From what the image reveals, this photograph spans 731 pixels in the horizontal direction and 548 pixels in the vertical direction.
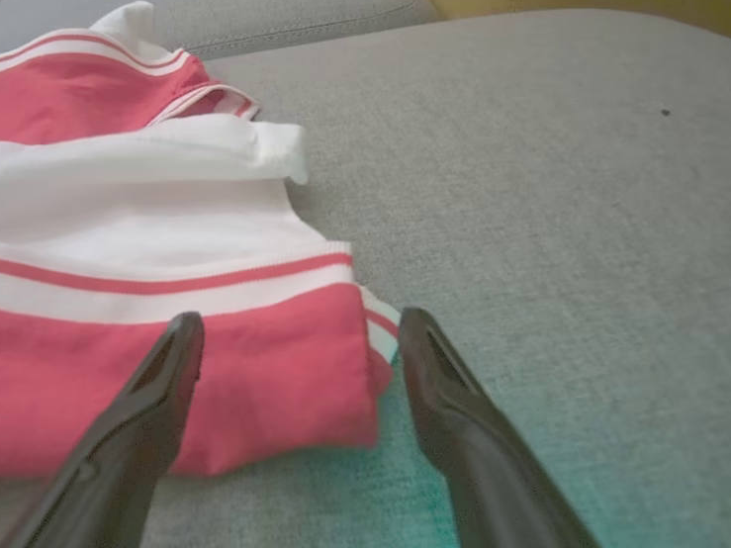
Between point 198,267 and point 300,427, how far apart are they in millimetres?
50

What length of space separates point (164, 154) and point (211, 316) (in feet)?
0.215

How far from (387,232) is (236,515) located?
9.4 centimetres

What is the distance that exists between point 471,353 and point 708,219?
0.320 feet

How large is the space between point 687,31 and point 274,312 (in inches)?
13.07

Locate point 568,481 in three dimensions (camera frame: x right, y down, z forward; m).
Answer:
(0.042, 0.044, 0.108)

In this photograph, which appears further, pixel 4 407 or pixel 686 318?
pixel 686 318

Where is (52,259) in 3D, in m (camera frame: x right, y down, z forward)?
(-0.084, -0.004, 0.120)

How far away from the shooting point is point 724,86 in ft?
0.795

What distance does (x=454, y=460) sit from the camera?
79mm

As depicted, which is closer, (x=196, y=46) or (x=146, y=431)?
(x=146, y=431)

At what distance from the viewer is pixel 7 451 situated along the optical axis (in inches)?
3.49

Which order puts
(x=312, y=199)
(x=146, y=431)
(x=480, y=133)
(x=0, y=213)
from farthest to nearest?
(x=480, y=133) > (x=312, y=199) > (x=0, y=213) > (x=146, y=431)

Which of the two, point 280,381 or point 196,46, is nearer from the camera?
point 280,381

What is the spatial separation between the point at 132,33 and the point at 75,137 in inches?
4.17

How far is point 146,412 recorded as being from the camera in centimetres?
7.4

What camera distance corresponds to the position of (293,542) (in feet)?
0.319

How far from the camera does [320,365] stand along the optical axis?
10.1cm

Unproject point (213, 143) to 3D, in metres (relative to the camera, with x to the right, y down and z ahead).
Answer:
(-0.049, -0.042, 0.152)

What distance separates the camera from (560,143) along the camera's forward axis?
20.0cm

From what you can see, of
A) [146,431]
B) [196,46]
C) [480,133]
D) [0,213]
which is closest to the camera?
[146,431]

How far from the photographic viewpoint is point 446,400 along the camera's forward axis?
8.3 cm

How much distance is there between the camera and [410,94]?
234 mm
